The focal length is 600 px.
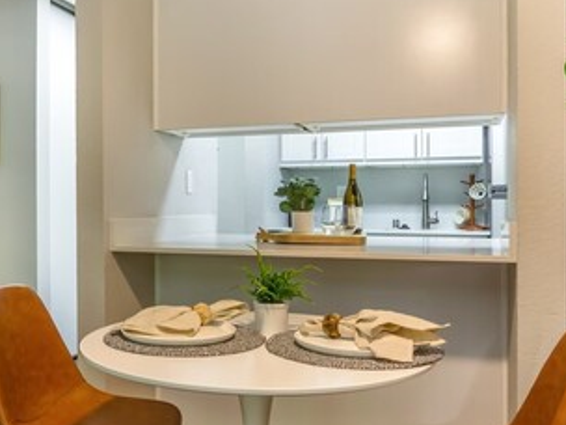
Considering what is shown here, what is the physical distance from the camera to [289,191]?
7.60 ft

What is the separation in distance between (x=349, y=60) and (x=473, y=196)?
1738 millimetres

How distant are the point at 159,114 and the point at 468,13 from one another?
4.44 ft

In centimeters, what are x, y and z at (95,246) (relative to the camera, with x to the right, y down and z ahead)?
(-78, 14, 241)

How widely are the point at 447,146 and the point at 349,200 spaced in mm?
2125

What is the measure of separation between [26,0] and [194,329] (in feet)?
10.7

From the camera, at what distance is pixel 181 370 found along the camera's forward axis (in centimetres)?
128

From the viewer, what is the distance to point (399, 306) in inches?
98.8

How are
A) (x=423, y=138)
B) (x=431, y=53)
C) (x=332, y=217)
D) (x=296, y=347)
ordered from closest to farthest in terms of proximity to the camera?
(x=296, y=347) → (x=431, y=53) → (x=332, y=217) → (x=423, y=138)

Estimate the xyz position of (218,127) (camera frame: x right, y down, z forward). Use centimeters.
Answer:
(-30, -38, 267)

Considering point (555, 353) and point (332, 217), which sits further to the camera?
point (332, 217)

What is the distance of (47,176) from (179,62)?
1.74 meters

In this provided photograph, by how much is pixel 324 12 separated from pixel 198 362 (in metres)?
1.68

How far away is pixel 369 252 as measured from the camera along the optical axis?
7.10 feet

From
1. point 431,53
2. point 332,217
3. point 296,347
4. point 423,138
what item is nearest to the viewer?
point 296,347

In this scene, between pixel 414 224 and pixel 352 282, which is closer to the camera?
pixel 352 282

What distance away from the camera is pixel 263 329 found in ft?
5.28

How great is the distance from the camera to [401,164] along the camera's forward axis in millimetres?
4658

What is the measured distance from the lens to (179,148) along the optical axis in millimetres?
3030

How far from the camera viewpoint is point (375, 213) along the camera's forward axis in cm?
485

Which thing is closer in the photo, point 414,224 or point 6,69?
point 6,69

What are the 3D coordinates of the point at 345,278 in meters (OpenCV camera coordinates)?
(0.25, 0.28, 2.56)

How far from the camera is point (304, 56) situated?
2.51 metres
